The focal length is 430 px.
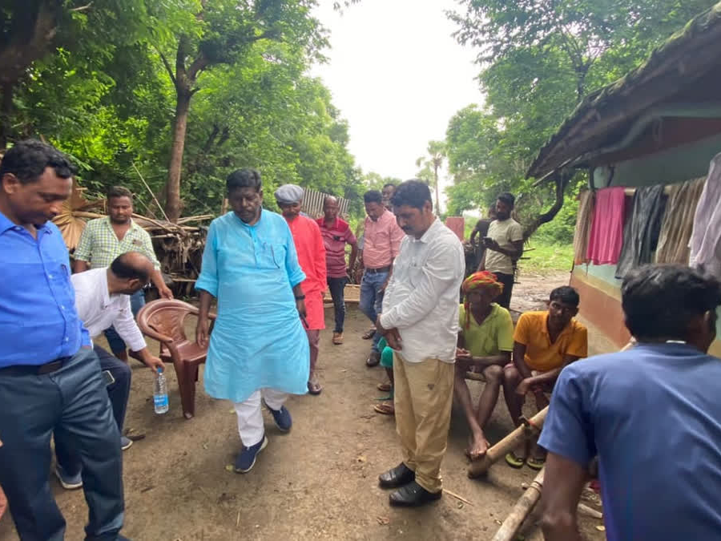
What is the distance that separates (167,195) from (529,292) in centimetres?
839

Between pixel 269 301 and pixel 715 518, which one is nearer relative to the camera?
pixel 715 518

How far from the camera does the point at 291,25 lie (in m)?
9.64

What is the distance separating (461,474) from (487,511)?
37cm

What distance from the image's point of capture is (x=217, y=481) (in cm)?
279

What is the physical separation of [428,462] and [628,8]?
27.1 feet

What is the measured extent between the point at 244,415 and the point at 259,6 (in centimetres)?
934

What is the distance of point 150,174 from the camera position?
31.5 ft

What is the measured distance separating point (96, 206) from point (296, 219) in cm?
392

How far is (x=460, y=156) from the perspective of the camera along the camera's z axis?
2597 cm

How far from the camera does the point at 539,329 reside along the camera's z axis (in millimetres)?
3356

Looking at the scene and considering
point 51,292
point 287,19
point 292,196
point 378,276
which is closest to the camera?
point 51,292

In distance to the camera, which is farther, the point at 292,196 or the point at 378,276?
the point at 378,276

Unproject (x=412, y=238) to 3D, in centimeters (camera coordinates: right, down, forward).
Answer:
(31, -19, 258)

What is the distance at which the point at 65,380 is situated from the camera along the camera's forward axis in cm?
177

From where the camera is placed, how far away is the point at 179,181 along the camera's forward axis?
931 cm

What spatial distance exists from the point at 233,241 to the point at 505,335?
223 cm

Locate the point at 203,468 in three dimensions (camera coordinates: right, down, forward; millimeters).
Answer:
(-1091, 1372, 2916)

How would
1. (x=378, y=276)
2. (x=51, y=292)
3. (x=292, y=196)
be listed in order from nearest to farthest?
(x=51, y=292) < (x=292, y=196) < (x=378, y=276)

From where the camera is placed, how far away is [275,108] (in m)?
11.0

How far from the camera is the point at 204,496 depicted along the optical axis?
8.66ft

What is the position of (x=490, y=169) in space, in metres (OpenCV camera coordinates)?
(6.60, -5.15, 22.04)

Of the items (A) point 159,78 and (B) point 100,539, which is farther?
(A) point 159,78
